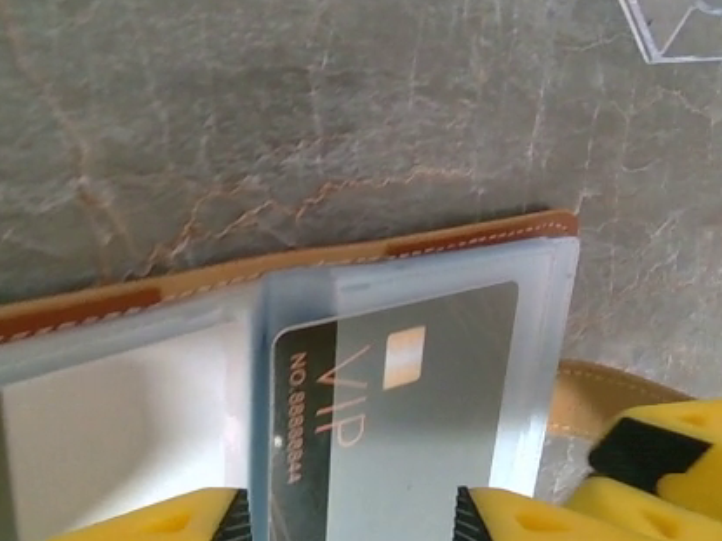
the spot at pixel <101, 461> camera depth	0.097 metres.
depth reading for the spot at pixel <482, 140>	0.137 metres.
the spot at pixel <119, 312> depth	0.094 metres.
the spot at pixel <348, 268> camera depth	0.116 metres.
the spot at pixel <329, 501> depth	0.124 metres.
